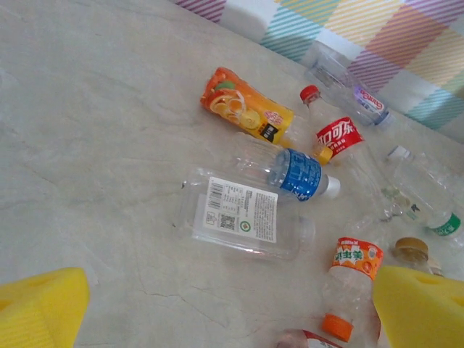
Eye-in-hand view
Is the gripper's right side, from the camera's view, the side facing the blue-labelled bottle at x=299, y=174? yes
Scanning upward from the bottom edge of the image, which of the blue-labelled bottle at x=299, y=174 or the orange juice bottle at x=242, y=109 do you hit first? the blue-labelled bottle
